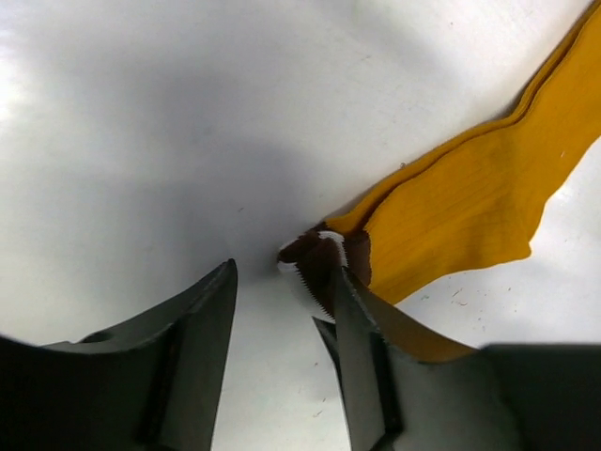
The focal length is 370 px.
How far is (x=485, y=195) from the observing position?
19.1 centimetres

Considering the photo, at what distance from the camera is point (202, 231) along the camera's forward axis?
0.457ft

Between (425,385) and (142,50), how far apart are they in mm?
107

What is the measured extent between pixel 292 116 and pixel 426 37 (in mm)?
60

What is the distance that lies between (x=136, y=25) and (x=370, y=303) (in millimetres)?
98

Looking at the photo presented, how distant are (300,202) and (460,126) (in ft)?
0.274

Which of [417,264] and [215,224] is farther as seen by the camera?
[417,264]

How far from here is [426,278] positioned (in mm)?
209

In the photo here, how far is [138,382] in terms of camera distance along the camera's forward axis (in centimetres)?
6.1

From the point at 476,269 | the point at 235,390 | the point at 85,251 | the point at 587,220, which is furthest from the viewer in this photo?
the point at 587,220

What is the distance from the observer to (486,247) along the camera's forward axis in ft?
0.698

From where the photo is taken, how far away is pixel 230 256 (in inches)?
5.93

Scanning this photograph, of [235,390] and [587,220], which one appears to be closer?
[235,390]

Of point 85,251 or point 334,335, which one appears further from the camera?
point 334,335

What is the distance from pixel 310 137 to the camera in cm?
13.8

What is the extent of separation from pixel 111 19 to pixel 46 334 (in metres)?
0.110

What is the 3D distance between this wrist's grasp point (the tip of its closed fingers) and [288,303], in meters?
0.037

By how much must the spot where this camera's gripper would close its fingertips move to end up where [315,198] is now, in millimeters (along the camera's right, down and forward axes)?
(13, -30, 5)

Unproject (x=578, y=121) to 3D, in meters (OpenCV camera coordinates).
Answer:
(0.151, -0.057, 0.195)

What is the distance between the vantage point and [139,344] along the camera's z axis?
0.068 meters

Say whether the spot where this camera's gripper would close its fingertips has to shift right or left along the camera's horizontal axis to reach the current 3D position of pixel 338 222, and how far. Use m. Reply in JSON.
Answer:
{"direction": "right", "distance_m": 0.023}

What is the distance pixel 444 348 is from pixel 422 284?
14.7 cm

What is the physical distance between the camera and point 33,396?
0.139ft

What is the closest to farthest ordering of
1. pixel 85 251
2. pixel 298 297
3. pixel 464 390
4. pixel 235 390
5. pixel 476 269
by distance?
pixel 464 390, pixel 85 251, pixel 298 297, pixel 235 390, pixel 476 269

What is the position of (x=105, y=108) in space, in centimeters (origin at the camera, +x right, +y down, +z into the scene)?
(-5.6, -3.4, 10.5)

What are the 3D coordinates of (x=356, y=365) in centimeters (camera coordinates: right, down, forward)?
(1.4, 3.4, 9.0)

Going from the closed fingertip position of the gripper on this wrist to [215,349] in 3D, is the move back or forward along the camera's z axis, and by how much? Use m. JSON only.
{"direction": "back", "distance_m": 0.035}
